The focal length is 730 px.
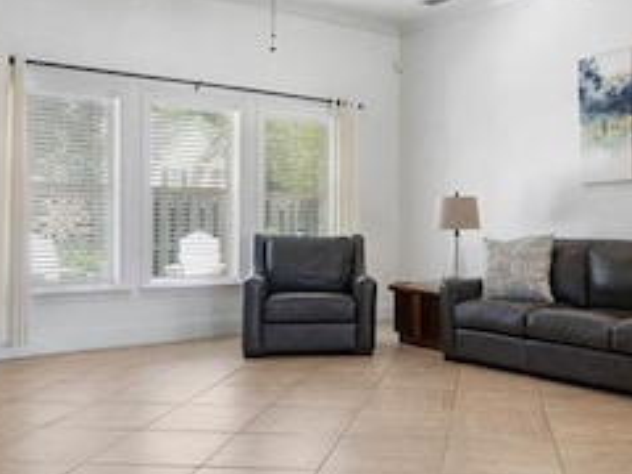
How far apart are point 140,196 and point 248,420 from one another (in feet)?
10.1

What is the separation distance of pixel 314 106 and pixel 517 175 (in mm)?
2155

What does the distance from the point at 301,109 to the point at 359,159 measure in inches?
30.1

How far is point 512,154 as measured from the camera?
633cm

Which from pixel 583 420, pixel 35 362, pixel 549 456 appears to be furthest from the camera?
pixel 35 362

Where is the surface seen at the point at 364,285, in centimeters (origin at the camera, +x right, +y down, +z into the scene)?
(41, 38, 572)

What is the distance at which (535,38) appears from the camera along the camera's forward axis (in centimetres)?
610

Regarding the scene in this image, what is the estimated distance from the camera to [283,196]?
717 cm

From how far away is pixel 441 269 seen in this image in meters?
7.16

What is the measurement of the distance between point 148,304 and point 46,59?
2121 millimetres

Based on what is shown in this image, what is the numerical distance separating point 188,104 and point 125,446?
3800mm

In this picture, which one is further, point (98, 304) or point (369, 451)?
point (98, 304)

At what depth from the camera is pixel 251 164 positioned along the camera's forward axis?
6.97 m

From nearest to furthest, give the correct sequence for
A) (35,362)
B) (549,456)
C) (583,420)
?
1. (549,456)
2. (583,420)
3. (35,362)

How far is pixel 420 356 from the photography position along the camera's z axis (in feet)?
18.4

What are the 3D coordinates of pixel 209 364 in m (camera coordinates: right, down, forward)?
(-0.73, 0.93, 5.50)

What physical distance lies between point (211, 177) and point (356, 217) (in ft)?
4.83

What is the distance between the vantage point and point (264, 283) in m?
5.82

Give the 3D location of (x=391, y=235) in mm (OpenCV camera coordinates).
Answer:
(827, -13, 7639)

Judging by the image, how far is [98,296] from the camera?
6338 millimetres

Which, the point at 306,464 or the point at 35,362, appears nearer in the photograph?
the point at 306,464

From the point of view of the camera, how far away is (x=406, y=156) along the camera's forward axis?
7603 millimetres

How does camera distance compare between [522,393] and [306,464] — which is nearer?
[306,464]
